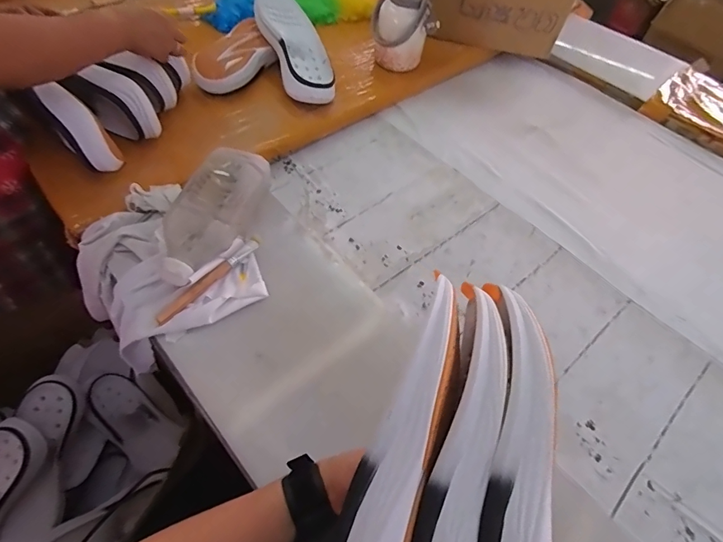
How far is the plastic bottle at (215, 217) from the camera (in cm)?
56.5
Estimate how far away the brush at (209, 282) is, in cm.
54.1
